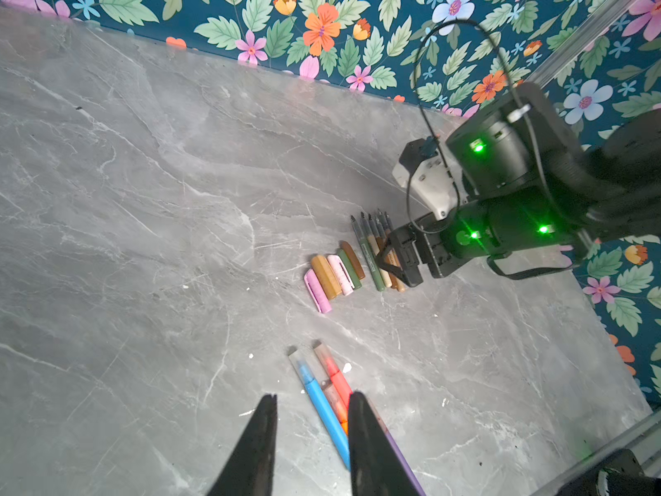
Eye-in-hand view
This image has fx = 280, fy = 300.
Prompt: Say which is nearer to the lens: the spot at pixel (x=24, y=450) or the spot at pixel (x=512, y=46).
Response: spot at pixel (x=24, y=450)

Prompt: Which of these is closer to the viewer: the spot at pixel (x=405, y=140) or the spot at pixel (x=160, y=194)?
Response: spot at pixel (x=160, y=194)

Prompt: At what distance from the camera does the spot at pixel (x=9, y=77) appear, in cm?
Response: 32.6

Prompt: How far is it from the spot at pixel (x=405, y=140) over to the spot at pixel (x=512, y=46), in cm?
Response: 34.9

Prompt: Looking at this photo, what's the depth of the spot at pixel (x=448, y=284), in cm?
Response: 48.4

